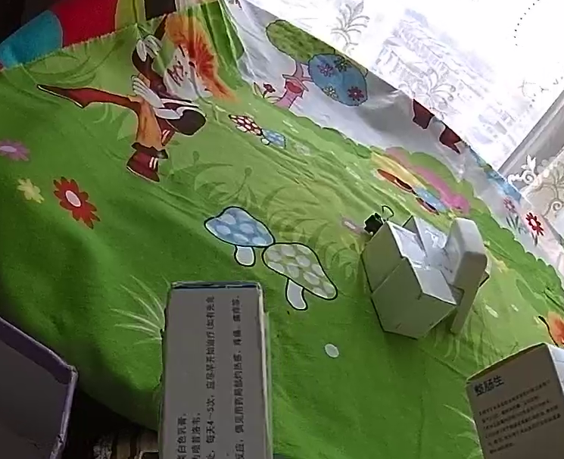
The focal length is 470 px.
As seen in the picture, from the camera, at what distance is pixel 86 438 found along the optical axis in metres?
0.20

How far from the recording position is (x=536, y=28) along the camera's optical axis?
2.068ft

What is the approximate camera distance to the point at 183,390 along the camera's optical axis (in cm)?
9.7

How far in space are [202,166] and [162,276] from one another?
0.449 ft

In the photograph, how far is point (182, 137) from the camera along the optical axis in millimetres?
392

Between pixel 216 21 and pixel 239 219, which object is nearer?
pixel 239 219

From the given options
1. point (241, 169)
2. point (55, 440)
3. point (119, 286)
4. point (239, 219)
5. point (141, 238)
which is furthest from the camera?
point (241, 169)

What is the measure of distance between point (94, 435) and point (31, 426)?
54 millimetres

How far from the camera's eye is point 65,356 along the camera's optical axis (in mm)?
190

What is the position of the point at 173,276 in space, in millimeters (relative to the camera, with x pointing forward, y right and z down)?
(261, -62, 26)

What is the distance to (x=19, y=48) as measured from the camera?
29.3 centimetres

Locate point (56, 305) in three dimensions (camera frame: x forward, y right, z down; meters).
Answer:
(0.202, -0.107, 0.033)

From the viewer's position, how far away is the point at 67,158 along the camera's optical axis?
26.7 centimetres

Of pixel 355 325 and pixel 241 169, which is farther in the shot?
pixel 241 169

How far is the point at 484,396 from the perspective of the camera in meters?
0.16

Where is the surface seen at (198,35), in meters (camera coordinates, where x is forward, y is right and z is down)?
(0.489, -0.083, -0.221)

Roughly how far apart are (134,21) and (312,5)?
36.9cm

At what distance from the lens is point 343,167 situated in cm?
51.4

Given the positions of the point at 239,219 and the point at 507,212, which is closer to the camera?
the point at 239,219

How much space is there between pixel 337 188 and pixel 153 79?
0.676ft

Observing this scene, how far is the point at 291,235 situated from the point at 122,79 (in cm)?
20.3

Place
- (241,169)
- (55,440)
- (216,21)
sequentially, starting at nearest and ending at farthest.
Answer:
(55,440) → (241,169) → (216,21)

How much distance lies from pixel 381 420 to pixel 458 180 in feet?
1.67
